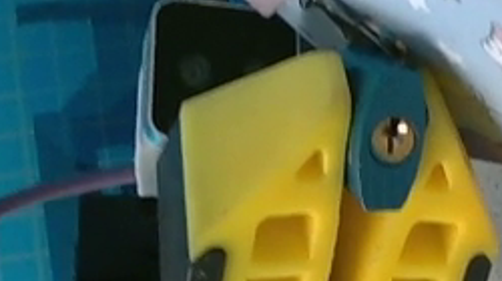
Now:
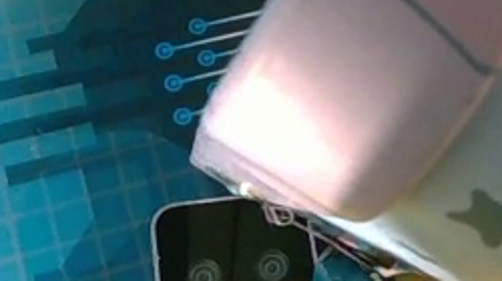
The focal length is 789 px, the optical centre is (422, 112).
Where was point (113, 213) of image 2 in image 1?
[117, 67]
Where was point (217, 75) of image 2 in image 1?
out of view
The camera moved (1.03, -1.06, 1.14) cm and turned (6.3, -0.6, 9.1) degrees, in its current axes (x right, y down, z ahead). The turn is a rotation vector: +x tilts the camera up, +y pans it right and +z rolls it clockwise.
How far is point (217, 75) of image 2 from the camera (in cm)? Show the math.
Same point in image 1: out of view, so can't triangulate
Estimated depth ≈ 82.2 cm
